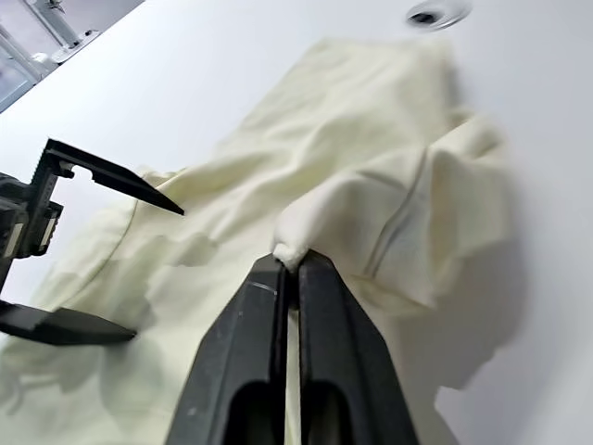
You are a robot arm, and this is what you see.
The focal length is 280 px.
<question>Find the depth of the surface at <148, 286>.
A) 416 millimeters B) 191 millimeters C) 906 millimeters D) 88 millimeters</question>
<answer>B) 191 millimeters</answer>
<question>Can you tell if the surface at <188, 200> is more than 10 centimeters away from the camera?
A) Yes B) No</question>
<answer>A) Yes</answer>
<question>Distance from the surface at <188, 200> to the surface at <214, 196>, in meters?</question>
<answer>0.021 meters</answer>
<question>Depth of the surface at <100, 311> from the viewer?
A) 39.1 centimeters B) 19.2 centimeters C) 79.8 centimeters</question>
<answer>B) 19.2 centimeters</answer>
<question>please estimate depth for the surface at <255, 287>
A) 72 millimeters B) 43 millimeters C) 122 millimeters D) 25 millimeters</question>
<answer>A) 72 millimeters</answer>
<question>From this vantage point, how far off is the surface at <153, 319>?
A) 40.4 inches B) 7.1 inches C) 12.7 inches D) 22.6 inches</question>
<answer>B) 7.1 inches</answer>
